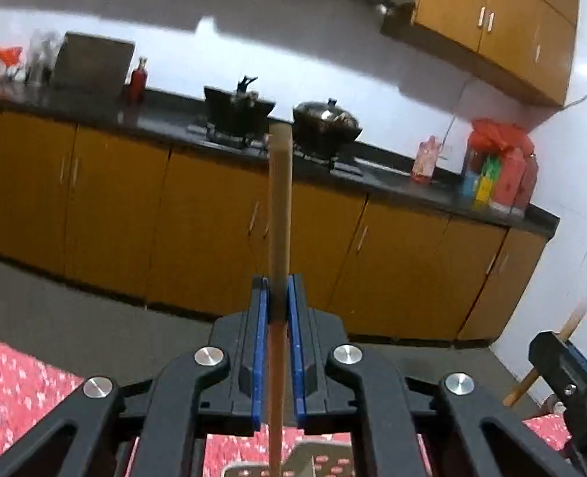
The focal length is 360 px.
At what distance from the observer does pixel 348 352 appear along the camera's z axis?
0.081 metres

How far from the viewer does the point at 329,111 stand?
1.447m

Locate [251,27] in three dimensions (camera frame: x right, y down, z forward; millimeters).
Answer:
(-200, -1027, 1544)

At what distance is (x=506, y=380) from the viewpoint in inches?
64.60

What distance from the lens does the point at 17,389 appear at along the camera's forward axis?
0.951ft

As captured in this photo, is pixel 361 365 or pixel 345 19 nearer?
pixel 361 365

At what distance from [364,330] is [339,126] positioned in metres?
0.930

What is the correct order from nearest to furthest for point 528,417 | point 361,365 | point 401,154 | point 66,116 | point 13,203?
point 361,365 < point 66,116 < point 13,203 < point 528,417 < point 401,154

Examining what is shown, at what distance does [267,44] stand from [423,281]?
1.359 m

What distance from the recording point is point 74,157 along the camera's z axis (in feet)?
3.701

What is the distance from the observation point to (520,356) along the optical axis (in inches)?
65.90

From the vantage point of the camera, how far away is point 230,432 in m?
0.068

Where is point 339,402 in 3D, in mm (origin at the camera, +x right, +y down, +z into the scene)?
(10, 35, 71)

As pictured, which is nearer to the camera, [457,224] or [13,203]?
[13,203]

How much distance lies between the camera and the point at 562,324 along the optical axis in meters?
1.450

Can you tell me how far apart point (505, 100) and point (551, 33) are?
1.863 feet

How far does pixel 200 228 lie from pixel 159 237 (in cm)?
16.4
